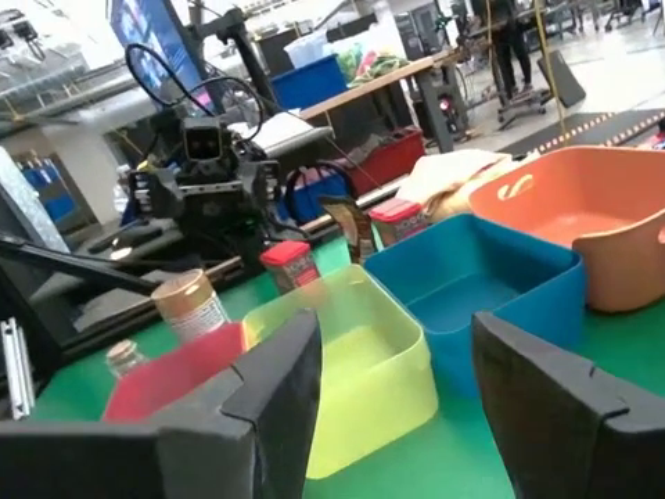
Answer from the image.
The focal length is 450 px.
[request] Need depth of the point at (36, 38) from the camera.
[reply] 451.3 cm.
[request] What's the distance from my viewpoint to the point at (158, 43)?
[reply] 109.2 cm.
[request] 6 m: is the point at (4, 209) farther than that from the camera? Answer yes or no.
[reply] No.
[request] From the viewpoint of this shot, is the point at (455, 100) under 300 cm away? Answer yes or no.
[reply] No.
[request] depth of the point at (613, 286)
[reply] 32.2 cm.
